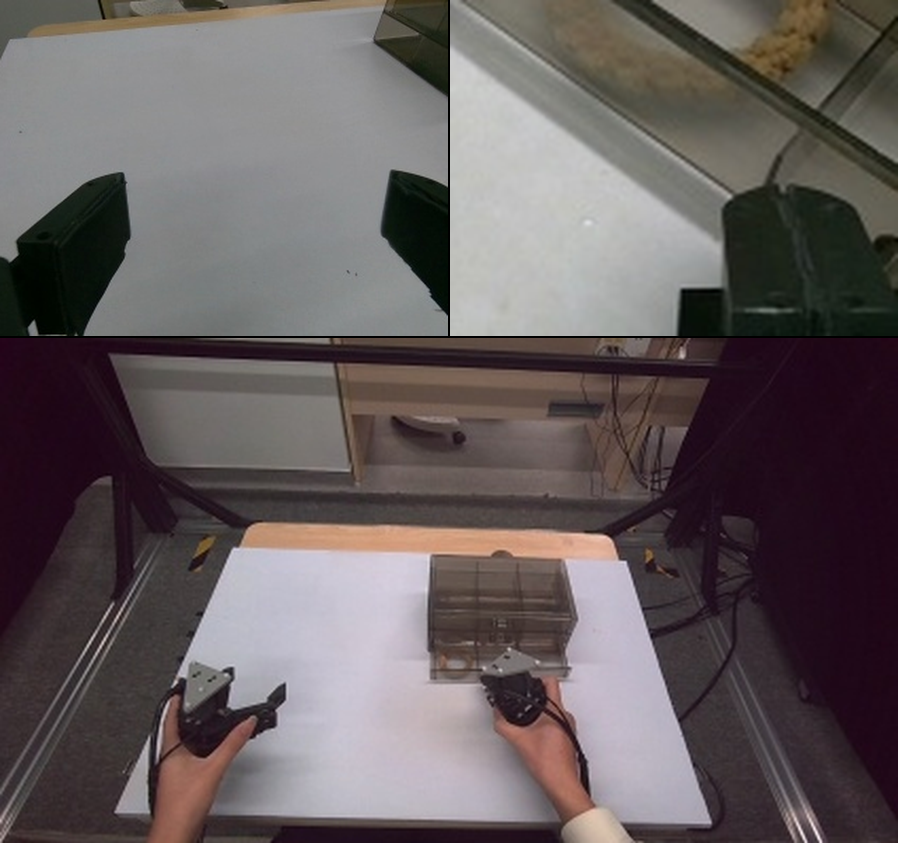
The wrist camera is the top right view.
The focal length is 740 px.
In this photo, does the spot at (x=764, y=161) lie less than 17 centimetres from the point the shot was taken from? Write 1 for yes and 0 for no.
1
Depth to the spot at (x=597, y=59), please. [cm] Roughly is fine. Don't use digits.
Thirteen centimetres.
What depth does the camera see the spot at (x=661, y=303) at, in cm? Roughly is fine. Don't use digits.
Twelve centimetres.
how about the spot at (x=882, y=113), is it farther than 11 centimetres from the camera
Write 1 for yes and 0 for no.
1
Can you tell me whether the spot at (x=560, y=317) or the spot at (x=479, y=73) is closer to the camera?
The spot at (x=560, y=317).
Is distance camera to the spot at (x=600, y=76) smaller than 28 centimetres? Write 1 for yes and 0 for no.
1
